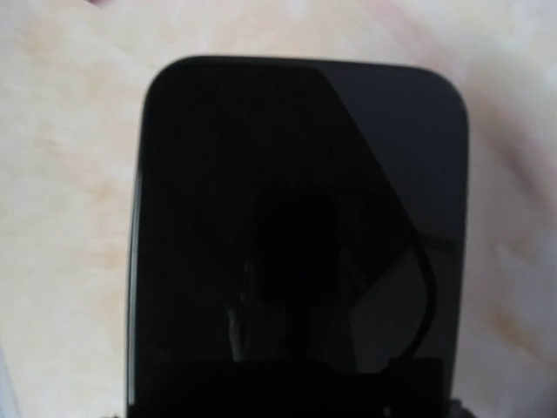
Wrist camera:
(1) Along the viewing direction, how far away is point (358, 134)? Use centimetres.
Solution: 9.0cm
(2) From the camera, how far is point (415, 138)? Use centimetres.
Solution: 8.9cm
(3) What distance separates point (20, 358) from the camera? Use centimetres.
Solution: 24.2cm
